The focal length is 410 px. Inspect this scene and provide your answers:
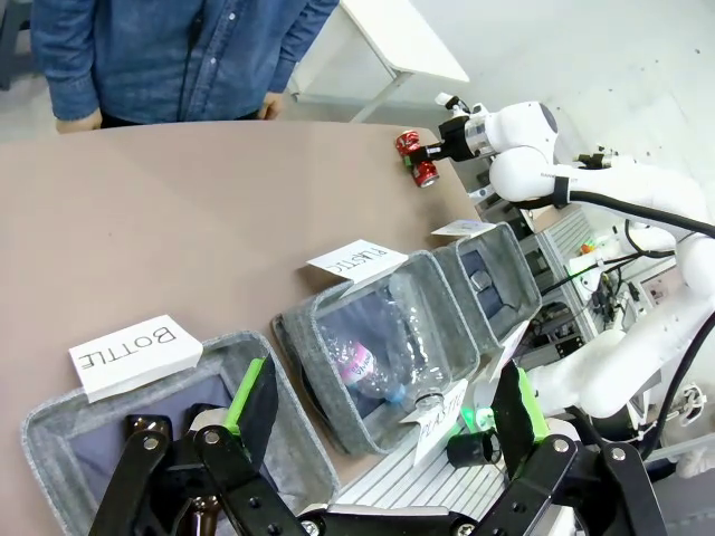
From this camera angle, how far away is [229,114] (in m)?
0.700

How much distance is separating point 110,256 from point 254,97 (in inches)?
16.28

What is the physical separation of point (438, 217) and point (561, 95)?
8.405ft

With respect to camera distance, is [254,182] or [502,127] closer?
[254,182]

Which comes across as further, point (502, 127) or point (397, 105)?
point (397, 105)

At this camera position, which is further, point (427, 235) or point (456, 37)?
point (456, 37)

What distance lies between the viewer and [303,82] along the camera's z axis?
2.241 meters

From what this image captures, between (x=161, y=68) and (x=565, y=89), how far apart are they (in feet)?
9.949

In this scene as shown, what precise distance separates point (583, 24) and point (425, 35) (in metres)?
1.922

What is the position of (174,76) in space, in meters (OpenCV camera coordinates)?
(-0.300, -0.325, 0.566)

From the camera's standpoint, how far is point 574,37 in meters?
2.413

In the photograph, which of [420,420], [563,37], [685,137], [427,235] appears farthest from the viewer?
[563,37]

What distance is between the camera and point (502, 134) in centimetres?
73.2

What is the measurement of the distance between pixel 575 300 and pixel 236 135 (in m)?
1.764

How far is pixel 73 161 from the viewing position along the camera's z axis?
442 mm

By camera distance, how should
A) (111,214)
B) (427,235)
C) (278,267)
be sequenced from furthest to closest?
1. (427,235)
2. (278,267)
3. (111,214)

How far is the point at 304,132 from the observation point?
74.4cm

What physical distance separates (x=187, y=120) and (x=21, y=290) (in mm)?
430

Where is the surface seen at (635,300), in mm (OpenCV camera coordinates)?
(1862, 181, 2275)

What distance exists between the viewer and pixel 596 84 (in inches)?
96.19

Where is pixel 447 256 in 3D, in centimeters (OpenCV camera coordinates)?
(16.4, -3.2, 72.8)

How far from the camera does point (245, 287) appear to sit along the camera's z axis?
549mm

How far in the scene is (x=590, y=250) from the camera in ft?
6.584
